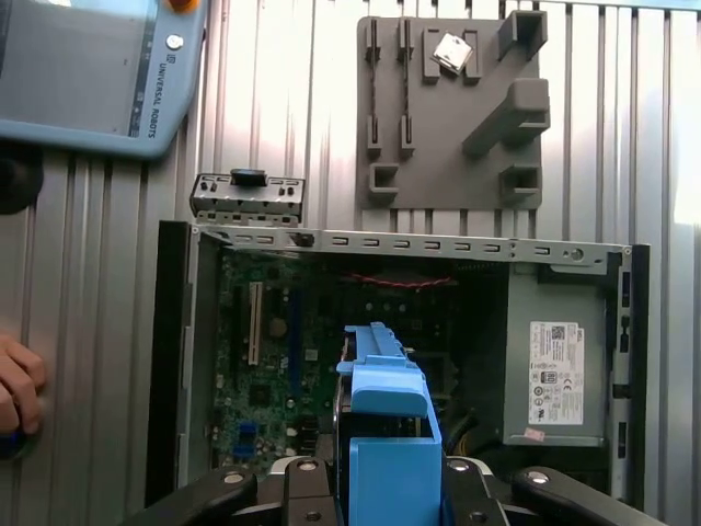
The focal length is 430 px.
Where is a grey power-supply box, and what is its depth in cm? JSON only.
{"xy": [553, 340], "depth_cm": 32.8}
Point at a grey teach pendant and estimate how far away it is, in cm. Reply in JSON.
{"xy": [88, 66], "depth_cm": 45.1}
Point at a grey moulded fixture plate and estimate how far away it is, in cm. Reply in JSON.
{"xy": [449, 110], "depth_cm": 48.7}
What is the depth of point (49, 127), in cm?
44.2
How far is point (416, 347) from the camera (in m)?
0.46
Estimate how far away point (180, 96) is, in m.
0.45
